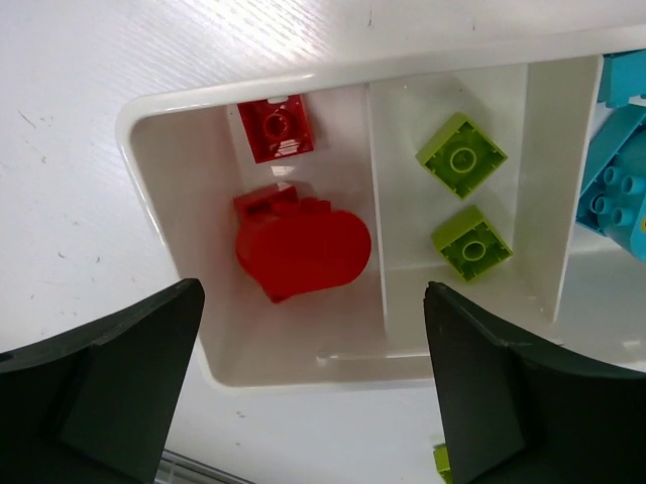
- Determine whether the gripper fingers lie to the left or right of the wide white plastic divided tray at 357,333 in image coordinates.
= left
- which direction does the wide white plastic divided tray at 357,333 need to be dragged to reach the lime green brick at 460,155, right or left?
= right
- Which way, up or down in the image, would the lime green brick at 460,155 have to slide to end up at the wide white plastic divided tray at 357,333?
= down
